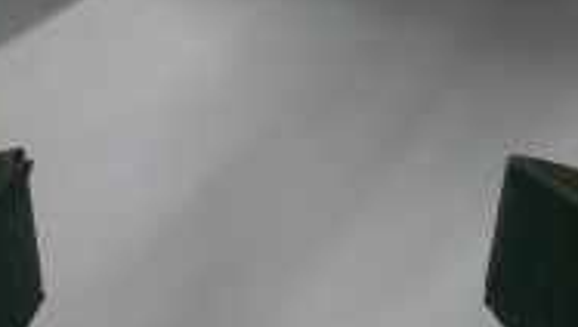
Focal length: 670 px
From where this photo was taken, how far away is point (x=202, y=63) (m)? 0.204 meters
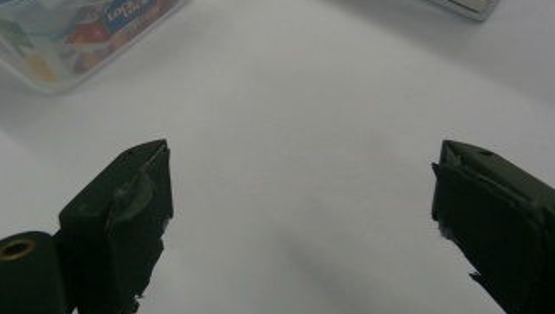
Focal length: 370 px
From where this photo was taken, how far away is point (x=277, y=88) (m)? 0.195 meters
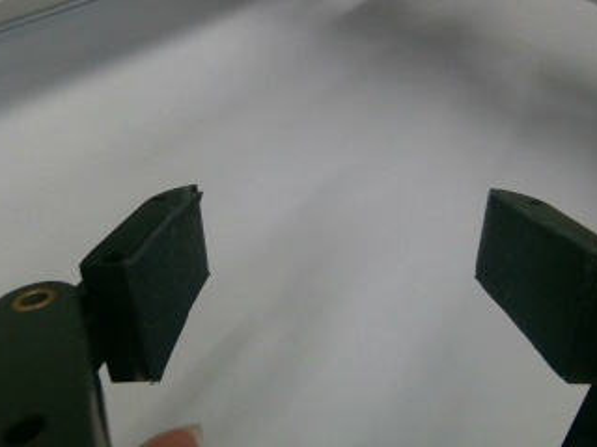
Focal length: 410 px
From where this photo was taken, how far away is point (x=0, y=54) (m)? 0.194 meters
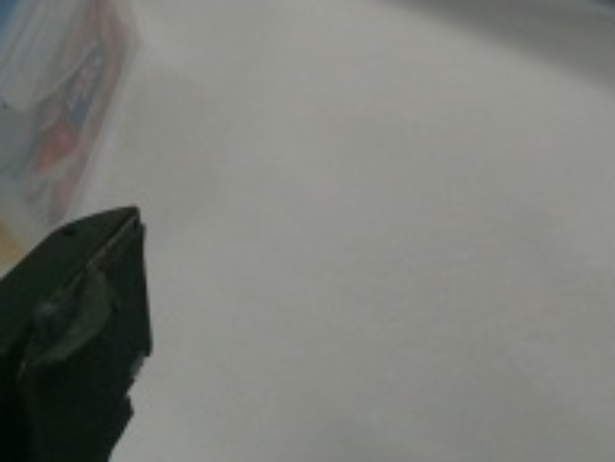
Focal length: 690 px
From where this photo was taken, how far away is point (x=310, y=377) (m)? 0.177 meters
